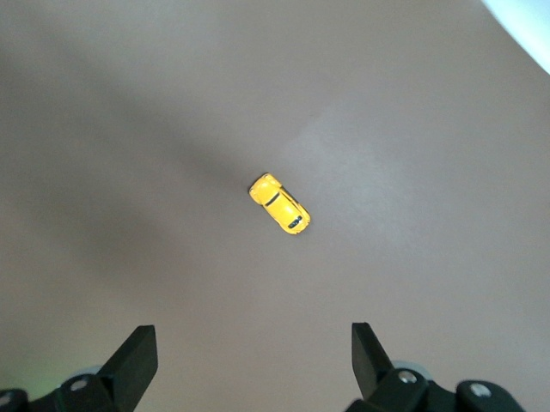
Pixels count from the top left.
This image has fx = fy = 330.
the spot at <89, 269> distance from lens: 56.7 cm
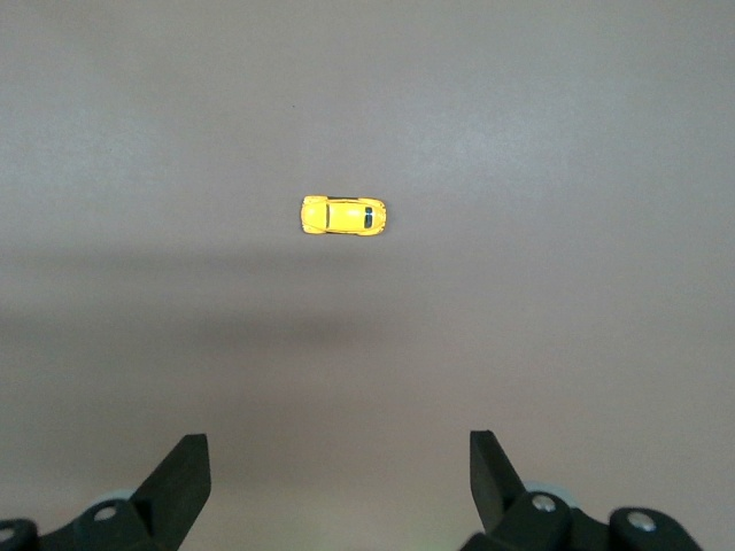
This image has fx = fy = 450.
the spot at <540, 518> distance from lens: 9.9 cm
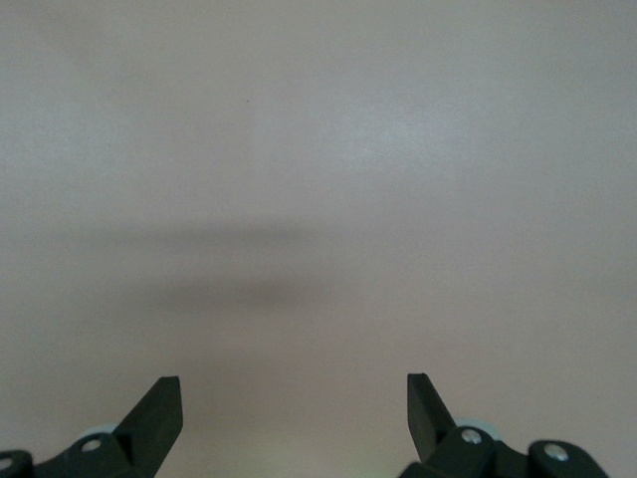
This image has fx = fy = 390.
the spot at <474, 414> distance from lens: 63.6 cm
